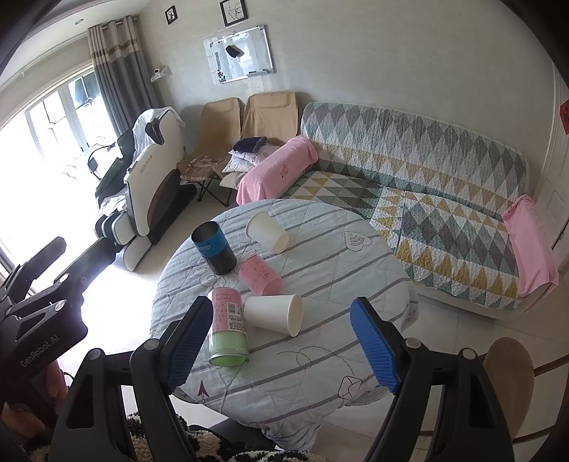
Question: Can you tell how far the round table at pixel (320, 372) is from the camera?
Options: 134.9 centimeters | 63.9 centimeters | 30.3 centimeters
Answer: 30.3 centimeters

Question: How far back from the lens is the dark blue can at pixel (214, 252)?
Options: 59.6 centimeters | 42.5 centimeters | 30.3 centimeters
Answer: 42.5 centimeters

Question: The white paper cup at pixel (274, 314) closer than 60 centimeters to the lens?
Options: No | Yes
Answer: Yes

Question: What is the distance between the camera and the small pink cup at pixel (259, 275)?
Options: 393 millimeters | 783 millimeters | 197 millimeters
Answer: 393 millimeters

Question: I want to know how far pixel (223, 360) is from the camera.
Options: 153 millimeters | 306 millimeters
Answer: 306 millimeters

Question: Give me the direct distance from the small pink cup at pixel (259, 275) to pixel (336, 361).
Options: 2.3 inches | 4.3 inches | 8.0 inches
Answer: 8.0 inches

